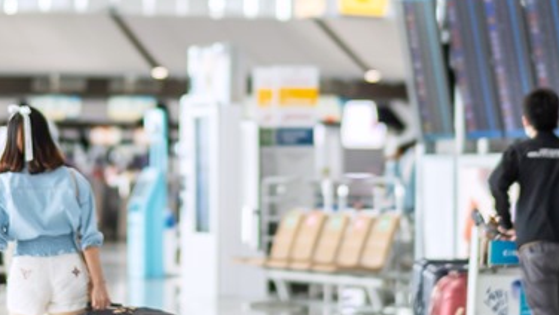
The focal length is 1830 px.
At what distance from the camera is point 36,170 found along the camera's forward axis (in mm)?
8216

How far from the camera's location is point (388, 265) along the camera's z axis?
16.8m

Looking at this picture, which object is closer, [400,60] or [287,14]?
[400,60]

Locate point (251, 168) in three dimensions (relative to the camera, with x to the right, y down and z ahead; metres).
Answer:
(-0.29, 0.12, 19.58)

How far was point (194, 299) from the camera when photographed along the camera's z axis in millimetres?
19187

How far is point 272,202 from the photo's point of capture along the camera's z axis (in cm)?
1946

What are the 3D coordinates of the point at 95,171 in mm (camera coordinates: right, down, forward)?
(-3863, 297, 38385)

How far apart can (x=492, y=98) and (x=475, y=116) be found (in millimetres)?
303

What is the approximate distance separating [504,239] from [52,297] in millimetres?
2915

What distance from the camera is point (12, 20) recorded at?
112 feet

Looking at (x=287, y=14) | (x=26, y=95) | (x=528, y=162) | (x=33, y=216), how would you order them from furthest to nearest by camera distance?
1. (x=287, y=14)
2. (x=26, y=95)
3. (x=528, y=162)
4. (x=33, y=216)

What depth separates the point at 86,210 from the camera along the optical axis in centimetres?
826

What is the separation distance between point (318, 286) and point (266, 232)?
101cm

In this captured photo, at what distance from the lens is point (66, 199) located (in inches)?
322

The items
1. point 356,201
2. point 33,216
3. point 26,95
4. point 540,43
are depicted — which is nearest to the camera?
point 33,216

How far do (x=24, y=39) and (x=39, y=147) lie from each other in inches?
1008

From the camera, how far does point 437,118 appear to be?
15292 mm

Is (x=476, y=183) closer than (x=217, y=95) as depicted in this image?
Yes

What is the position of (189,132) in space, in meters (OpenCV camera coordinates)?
(-1.02, -0.28, 20.63)

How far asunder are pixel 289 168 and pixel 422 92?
445 centimetres

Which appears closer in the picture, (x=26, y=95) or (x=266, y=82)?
(x=266, y=82)

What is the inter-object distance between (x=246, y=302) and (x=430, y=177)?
12.5ft

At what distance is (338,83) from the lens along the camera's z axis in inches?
1398
